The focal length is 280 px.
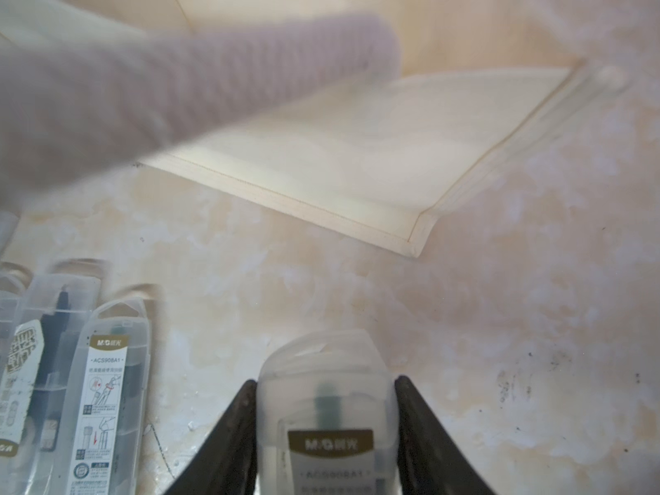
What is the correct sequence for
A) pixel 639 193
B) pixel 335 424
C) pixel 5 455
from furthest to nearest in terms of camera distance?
pixel 639 193 > pixel 5 455 > pixel 335 424

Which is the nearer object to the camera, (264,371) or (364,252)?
(264,371)

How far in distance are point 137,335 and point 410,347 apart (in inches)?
7.11

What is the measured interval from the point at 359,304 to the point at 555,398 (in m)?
0.140

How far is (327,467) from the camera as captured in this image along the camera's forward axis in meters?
0.074

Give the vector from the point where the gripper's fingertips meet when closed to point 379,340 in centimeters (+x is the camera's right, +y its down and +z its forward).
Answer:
(3.4, 1.2, 9.7)

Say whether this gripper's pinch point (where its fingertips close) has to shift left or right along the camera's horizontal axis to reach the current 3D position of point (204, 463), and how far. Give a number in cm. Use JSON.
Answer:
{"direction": "left", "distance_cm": 2.9}

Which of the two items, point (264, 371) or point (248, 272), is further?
point (248, 272)

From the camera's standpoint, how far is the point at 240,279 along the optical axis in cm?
20.2

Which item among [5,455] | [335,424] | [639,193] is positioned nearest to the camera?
[335,424]

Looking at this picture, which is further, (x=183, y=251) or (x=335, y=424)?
(x=183, y=251)

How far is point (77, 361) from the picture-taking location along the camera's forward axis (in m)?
0.177

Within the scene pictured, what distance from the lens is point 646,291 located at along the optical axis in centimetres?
19.8

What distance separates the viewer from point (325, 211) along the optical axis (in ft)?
0.687

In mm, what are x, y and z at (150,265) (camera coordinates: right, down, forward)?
(-132, 12, 204)

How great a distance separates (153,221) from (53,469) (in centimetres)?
15.1

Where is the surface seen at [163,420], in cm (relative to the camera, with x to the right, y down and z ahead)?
(-11.0, 10.7, 18.6)

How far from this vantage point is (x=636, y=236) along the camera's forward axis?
205mm

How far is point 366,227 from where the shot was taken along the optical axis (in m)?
0.207

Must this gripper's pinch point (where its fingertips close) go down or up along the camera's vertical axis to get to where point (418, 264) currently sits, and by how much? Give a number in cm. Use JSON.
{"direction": "up", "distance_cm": 3.7}

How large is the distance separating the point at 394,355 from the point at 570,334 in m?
0.123

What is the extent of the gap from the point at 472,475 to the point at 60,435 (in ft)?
0.753

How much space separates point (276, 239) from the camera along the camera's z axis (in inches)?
8.13

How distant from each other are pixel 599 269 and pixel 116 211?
36.0 centimetres

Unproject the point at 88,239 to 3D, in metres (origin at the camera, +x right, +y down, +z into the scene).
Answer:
(-0.182, -0.006, 0.207)

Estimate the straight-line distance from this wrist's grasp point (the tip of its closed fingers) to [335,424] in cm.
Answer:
2.1

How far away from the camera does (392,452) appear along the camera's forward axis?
7.8cm
